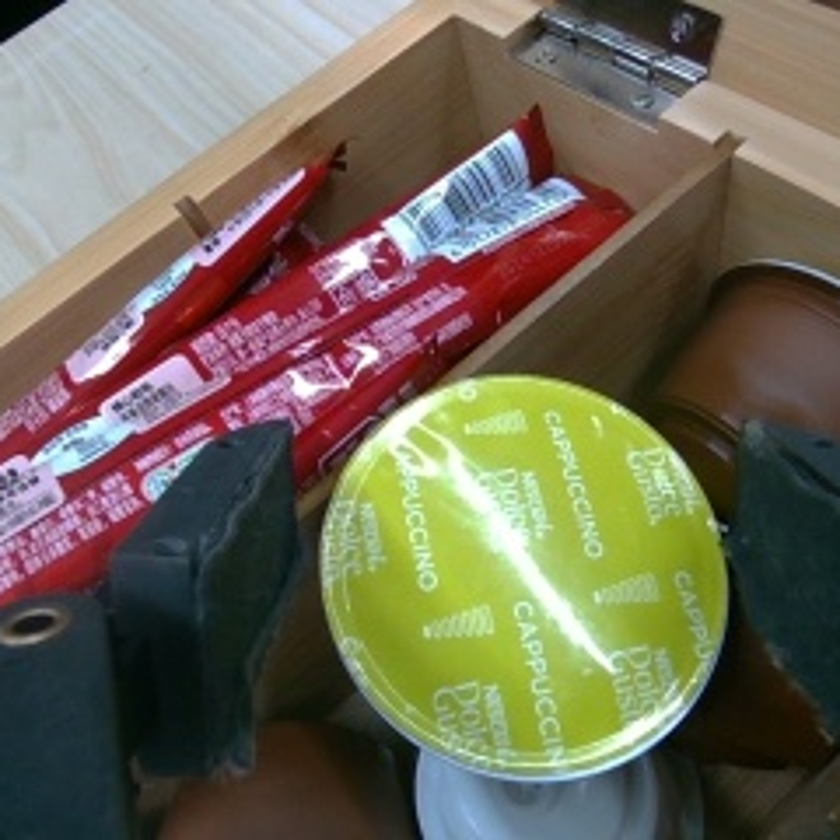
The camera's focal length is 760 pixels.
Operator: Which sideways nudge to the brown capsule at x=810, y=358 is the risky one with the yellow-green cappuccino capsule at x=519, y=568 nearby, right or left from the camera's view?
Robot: left
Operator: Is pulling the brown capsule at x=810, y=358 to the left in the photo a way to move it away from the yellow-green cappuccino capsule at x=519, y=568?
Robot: no
